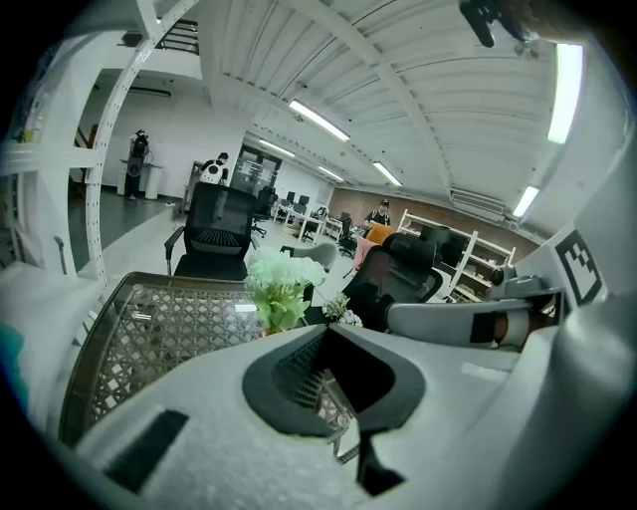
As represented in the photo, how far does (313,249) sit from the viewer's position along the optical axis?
1.354 metres

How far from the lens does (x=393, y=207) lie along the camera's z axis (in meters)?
4.650

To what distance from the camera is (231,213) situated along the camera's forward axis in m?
1.014

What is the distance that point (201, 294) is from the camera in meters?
0.423

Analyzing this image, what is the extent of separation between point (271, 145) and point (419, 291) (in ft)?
16.710

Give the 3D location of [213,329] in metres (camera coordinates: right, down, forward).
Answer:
(-0.298, 0.209, 0.335)

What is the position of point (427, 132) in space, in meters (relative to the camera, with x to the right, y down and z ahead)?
(1.593, -1.823, 1.633)

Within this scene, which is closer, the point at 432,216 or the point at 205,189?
the point at 205,189

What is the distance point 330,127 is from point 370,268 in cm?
251.2

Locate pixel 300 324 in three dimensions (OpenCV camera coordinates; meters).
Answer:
(-0.075, 0.240, 0.478)

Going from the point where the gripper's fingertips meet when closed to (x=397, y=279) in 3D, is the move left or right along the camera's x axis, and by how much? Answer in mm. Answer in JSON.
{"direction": "right", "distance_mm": 446}

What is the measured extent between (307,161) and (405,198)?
11.688 feet

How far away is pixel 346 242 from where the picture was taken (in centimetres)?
425.3

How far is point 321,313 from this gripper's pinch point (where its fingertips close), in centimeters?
83.9

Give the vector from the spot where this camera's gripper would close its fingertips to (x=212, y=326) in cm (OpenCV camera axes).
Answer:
(-31.4, 15.1, 23.1)

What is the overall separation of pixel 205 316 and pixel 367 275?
35.25 inches

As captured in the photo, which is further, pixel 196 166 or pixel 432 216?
pixel 432 216

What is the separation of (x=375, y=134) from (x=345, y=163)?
2132 mm

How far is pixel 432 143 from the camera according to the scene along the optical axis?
180.5 cm

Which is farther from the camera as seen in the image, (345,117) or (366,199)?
(366,199)

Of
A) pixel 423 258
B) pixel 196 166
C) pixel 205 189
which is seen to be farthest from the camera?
pixel 196 166

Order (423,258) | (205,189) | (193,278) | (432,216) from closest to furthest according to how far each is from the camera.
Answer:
(193,278) < (423,258) < (205,189) < (432,216)

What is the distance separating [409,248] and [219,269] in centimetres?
125.0

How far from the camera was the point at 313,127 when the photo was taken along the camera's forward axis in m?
2.985

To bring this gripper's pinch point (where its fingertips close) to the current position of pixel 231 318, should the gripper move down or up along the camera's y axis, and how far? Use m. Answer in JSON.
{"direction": "down", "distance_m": 0.146}

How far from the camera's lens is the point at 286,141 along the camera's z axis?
407.7 centimetres

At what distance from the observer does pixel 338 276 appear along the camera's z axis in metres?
2.929
